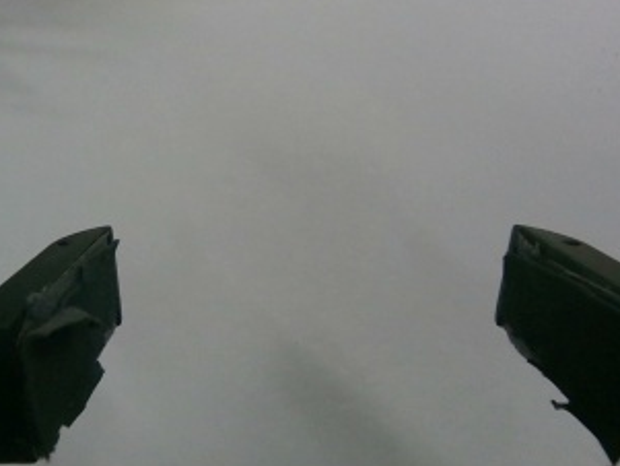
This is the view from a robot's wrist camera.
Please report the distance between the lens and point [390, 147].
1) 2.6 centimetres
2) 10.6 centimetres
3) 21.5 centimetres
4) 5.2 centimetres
3) 21.5 centimetres

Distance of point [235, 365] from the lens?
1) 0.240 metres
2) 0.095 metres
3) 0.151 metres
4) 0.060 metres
3) 0.151 metres

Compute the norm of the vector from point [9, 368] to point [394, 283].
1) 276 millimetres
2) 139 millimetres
2) 139 millimetres

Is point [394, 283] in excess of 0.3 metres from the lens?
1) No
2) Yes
1) No

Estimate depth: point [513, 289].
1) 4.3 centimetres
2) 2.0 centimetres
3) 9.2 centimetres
3) 9.2 centimetres

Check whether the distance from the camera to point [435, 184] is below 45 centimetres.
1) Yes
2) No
1) Yes

